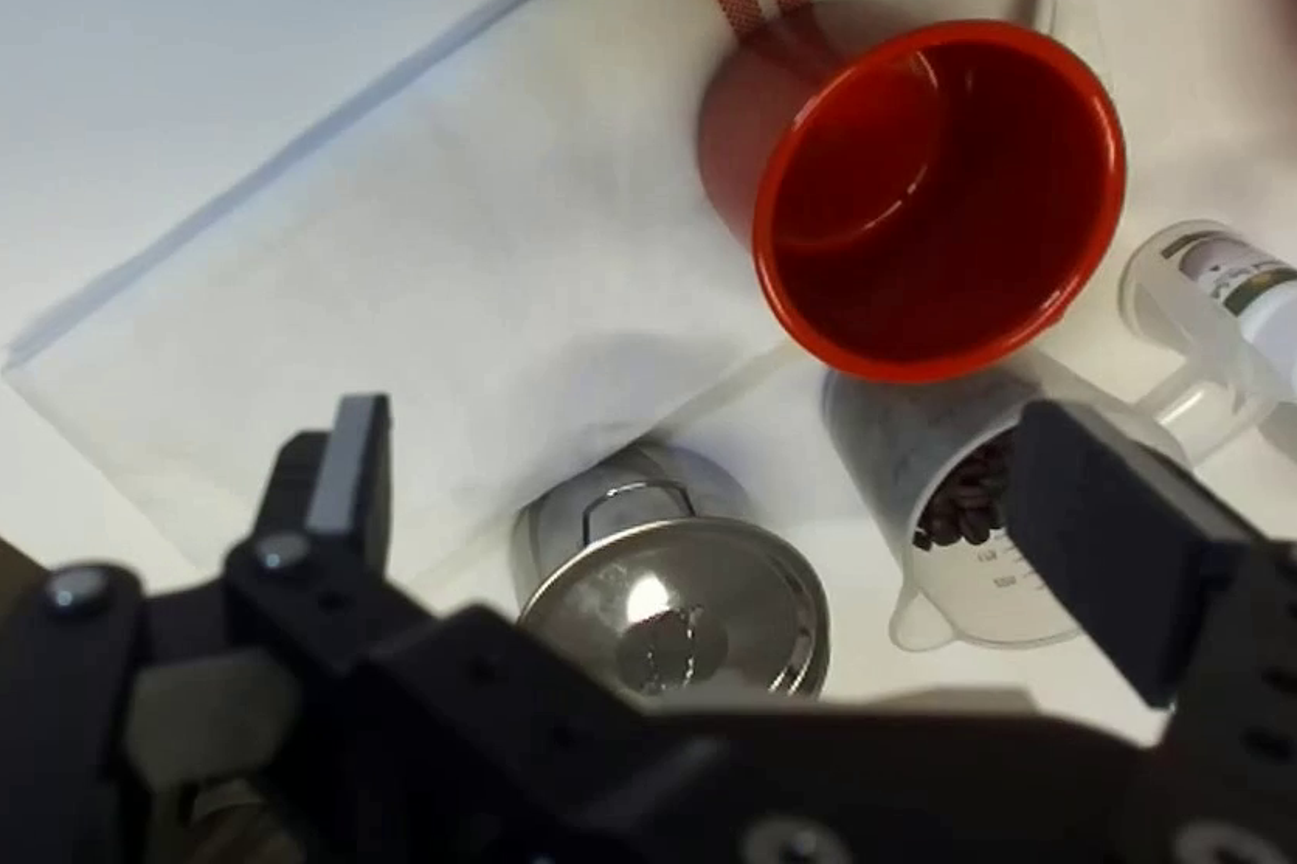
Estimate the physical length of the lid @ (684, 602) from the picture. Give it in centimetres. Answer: Roughly 9.4 cm.
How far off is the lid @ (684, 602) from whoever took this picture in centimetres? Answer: Roughly 35.8 cm.
